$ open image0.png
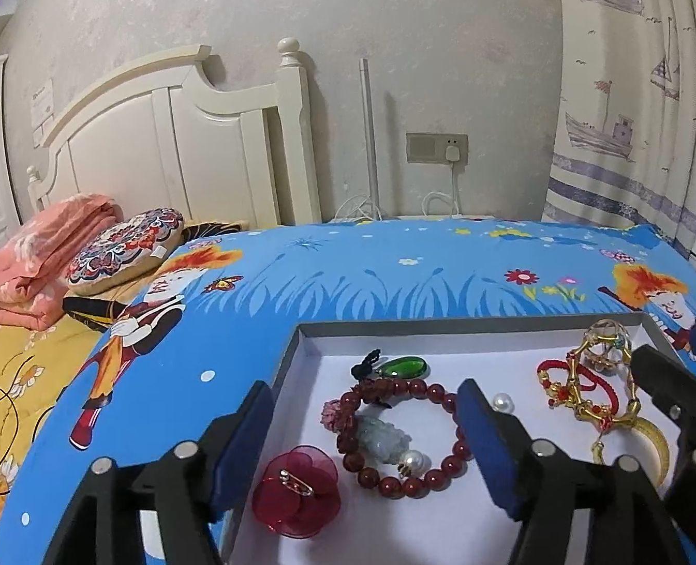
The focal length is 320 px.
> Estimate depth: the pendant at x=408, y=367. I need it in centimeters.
20.3
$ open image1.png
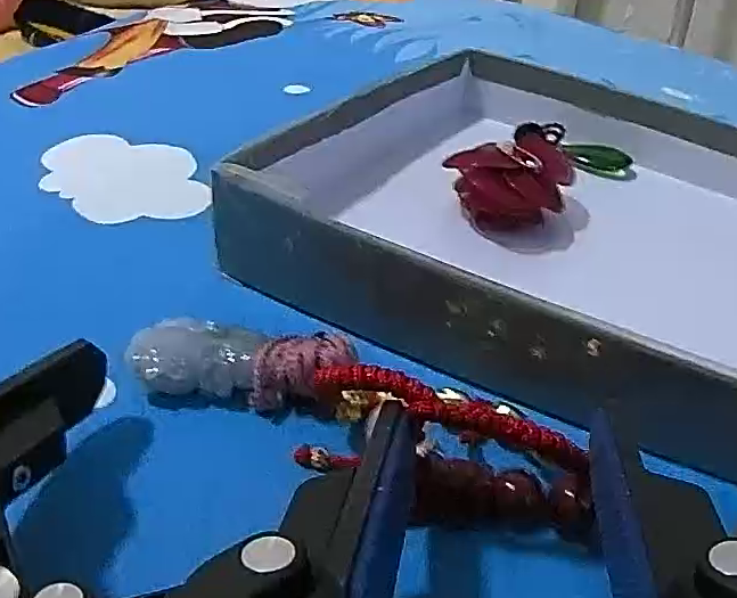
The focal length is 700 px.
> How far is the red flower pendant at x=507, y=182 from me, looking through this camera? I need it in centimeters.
22.3
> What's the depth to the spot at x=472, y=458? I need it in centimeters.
15.1
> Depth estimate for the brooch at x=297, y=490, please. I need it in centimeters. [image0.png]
12.3
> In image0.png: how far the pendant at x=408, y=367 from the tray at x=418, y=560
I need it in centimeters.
12.4
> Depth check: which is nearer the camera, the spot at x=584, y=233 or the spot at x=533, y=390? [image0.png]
spot at x=533, y=390
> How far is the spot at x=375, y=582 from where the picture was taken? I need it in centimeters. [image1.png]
8.2
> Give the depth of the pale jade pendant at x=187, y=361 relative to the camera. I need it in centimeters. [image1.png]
16.2
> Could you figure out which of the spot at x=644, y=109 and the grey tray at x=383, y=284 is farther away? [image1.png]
spot at x=644, y=109
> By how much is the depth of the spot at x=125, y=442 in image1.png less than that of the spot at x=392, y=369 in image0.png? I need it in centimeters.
5.3
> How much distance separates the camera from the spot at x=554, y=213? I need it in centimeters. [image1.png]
24.5
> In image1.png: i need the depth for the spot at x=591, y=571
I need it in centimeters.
13.0
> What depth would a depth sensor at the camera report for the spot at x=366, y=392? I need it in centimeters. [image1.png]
15.5
